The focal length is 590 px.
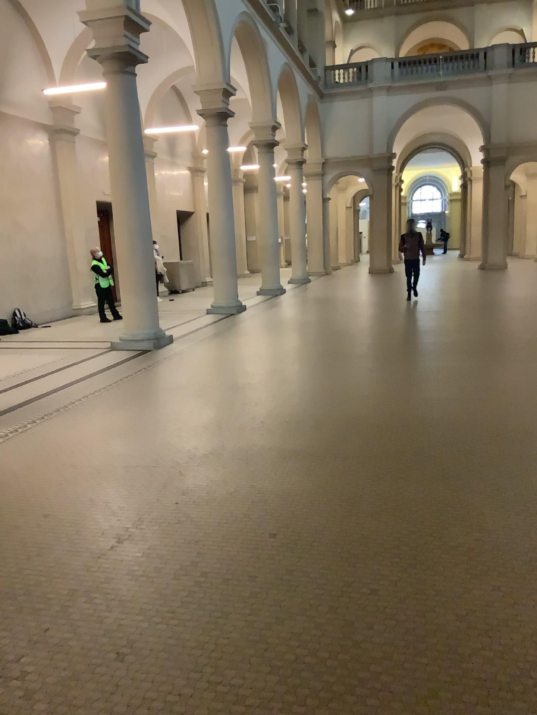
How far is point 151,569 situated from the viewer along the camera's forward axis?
9.27 ft

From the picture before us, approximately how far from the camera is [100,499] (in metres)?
3.62

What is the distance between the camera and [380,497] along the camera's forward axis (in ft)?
11.4

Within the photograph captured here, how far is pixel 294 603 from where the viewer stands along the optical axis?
8.24ft

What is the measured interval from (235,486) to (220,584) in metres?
1.09

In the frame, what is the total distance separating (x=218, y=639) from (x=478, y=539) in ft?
4.65

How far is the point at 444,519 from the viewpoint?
317cm

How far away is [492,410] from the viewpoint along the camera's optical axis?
4898 millimetres

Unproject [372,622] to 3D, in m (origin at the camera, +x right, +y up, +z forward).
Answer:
(0.42, -1.09, 2.36)

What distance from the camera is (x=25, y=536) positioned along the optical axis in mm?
3209

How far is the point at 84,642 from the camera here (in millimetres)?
2328

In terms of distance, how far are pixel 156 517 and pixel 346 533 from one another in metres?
1.08

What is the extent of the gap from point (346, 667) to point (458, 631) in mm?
488

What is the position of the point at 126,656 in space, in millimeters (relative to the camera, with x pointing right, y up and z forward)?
(-533, -1157, 2234)

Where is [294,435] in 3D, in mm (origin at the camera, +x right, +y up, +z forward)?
(205, -669, 4602)

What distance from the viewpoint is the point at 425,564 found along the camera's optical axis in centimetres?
276
